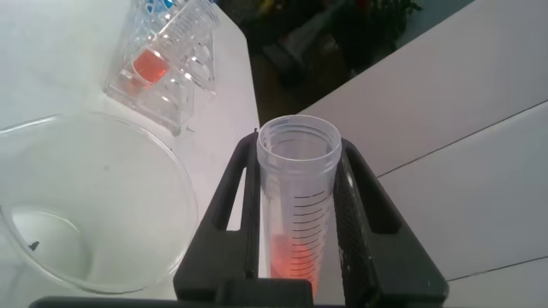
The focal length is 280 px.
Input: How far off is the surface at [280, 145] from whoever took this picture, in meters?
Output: 0.129 meters.
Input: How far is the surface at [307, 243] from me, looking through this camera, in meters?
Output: 0.131 meters.
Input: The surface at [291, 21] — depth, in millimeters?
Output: 2805 millimeters.
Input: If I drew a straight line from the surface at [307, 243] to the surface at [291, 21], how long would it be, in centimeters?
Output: 303.0 centimeters.
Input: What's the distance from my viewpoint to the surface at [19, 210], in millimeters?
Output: 165 millimeters.
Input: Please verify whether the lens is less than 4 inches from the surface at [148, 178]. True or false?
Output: False.
